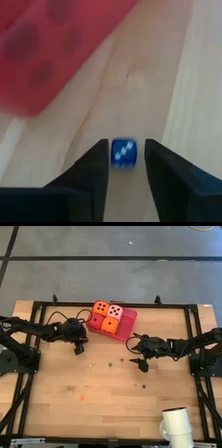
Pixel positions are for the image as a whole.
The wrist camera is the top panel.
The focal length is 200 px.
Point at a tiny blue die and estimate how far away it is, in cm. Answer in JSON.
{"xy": [123, 153], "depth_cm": 10.6}
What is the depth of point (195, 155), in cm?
12.1
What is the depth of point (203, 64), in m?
0.143
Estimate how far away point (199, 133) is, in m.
0.126
